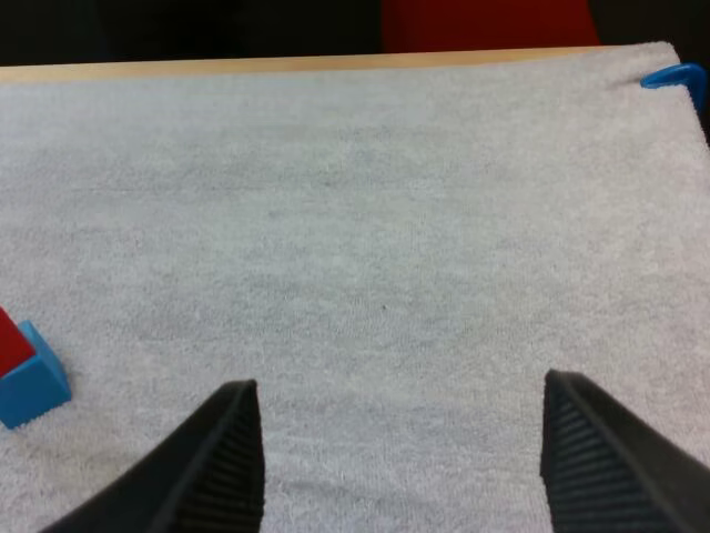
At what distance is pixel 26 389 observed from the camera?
0.393m

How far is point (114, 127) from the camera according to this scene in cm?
65.6

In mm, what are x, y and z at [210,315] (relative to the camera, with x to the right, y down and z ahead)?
(-102, 26, 451)

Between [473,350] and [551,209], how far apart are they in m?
0.143

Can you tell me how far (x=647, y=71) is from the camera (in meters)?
0.607

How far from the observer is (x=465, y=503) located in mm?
334

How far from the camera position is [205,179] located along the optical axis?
0.570 m

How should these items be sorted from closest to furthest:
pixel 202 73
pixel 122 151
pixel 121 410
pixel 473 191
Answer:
pixel 121 410
pixel 473 191
pixel 122 151
pixel 202 73

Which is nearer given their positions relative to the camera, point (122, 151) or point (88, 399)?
point (88, 399)

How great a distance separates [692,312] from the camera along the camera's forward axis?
15.69 inches

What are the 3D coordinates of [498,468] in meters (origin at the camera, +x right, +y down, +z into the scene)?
(0.069, 0.097, 0.345)

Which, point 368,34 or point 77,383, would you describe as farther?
point 368,34

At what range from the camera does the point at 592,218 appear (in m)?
0.472

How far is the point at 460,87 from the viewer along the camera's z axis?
632 mm

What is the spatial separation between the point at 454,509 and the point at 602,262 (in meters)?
0.196

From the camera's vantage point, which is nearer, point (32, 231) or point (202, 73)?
point (32, 231)

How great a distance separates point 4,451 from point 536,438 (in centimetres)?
29.7

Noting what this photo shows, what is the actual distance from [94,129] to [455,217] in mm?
378

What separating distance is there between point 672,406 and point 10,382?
0.362 m

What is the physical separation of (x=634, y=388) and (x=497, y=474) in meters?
0.090

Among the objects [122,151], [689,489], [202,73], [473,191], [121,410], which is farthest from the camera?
[202,73]

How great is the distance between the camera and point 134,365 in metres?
0.428

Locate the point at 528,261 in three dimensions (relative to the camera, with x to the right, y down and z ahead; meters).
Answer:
(0.110, -0.010, 0.448)
